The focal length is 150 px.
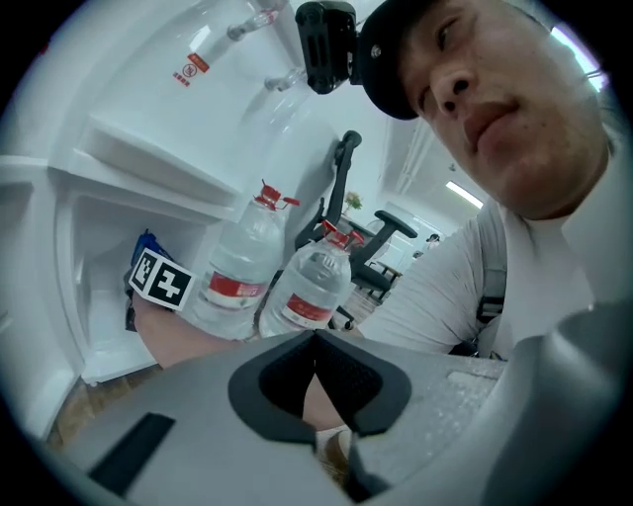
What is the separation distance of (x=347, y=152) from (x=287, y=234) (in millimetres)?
642

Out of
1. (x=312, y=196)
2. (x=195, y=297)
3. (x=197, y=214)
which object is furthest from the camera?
(x=312, y=196)

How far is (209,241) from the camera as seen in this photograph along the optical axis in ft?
0.871

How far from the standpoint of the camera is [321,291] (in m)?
0.512

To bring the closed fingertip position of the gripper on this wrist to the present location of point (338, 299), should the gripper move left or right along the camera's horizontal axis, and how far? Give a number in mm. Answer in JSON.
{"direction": "right", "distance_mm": 77}

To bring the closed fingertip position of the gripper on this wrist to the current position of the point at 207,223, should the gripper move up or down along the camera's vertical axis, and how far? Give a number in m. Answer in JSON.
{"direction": "up", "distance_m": 0.108}

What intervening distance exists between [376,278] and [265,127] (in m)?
0.790

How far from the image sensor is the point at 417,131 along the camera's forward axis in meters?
1.731

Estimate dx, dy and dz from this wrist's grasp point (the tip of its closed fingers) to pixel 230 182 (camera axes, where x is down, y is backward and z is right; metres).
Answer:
(-0.175, -0.114, -0.157)

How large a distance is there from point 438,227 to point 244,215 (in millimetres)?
4947

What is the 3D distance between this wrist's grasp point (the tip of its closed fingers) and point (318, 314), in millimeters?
452

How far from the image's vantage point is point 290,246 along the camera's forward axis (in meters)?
1.029

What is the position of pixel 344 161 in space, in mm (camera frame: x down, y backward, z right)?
(-516, -764, 156)

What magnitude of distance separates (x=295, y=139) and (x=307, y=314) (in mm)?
802

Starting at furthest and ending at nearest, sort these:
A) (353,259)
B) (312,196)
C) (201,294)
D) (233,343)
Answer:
1. (312,196)
2. (353,259)
3. (233,343)
4. (201,294)

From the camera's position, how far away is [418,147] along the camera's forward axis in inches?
80.91

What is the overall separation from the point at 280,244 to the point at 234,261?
0.149 meters

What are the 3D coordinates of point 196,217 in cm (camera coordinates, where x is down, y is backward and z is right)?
(-6.0, -21.4, -20.9)

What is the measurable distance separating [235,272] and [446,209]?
5.085 m

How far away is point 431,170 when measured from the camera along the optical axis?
2972 millimetres

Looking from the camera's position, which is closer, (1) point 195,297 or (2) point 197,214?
(2) point 197,214

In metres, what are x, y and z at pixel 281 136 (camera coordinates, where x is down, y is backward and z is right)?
(-0.230, -0.249, -0.071)

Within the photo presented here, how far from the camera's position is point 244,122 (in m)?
0.185

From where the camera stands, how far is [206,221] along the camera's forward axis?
0.787 ft

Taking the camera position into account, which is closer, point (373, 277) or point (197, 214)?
point (197, 214)

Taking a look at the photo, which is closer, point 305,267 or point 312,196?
point 305,267

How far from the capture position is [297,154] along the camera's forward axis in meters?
0.712
